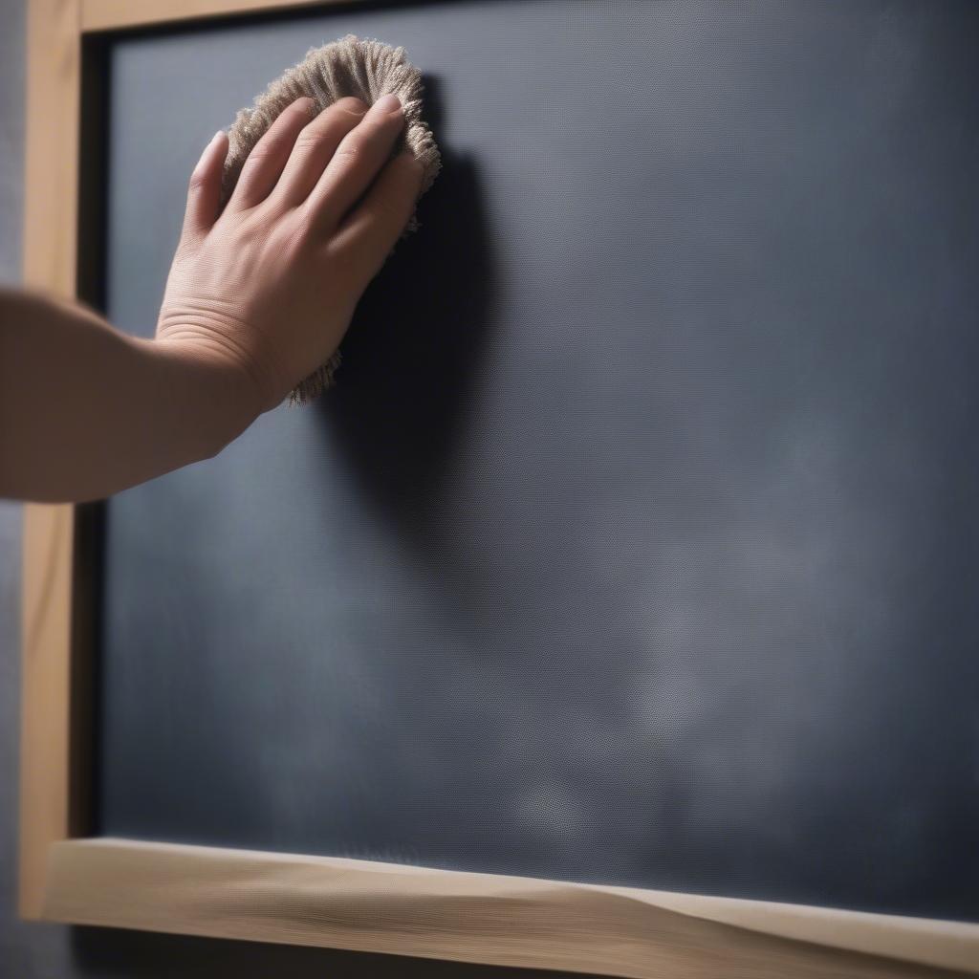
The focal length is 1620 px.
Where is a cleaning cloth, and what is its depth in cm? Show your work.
Position in the image: (324, 90)
Opposite edges: (292, 402), (357, 37)
Span in the image = sqrt((357 - 292)^2 + (402 - 37)^2) = 371 px
Actual span: about 19.5 cm
Depth = focal length * actual span / span in the image = 1620 * 19.5 / 371 = 85.1 cm
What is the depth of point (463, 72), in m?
0.856
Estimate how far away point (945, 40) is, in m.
0.788
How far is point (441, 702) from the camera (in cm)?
83.4
